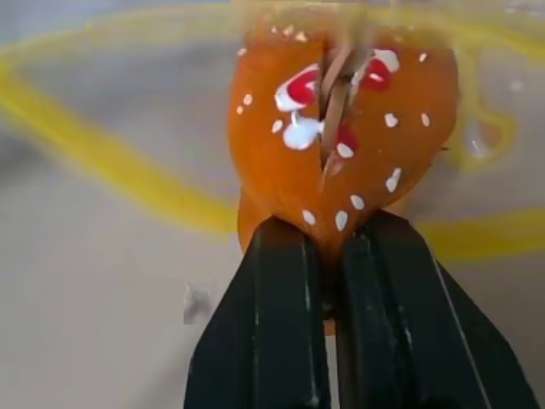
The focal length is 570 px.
**Question:** How much distance separates the camera from the spot at pixel [307, 261]?
[A] 14.8 cm [B] 58.4 cm [C] 29.4 cm [D] 7.5 cm
**Answer:** D

**Question:** What depth would a depth sensor at the camera report for the snack at [339, 142]?
[A] 5.7 cm [B] 8.2 cm [C] 2.7 cm [D] 3.9 cm
**Answer:** B

**Question:** Determine the distance from the snack at [339, 142] to the spot at pixel [307, 261].
**Answer:** 1.9 cm

**Question:** Give me the depth of the spot at pixel [277, 98].
[A] 9.0 cm [B] 17.6 cm [C] 68.2 cm [D] 34.7 cm
**Answer:** A

**Question:** How much distance separates the camera from the spot at pixel [278, 348]?
[A] 13.3 cm [B] 6.3 cm [C] 3.0 cm [D] 27.9 cm
**Answer:** B

**Question:** how much further is the spot at pixel [258, 141] than the spot at pixel [469, 300] from the cam
[A] 3.3 cm [B] 2.0 cm [C] 8.3 cm [D] 5.2 cm
**Answer:** B

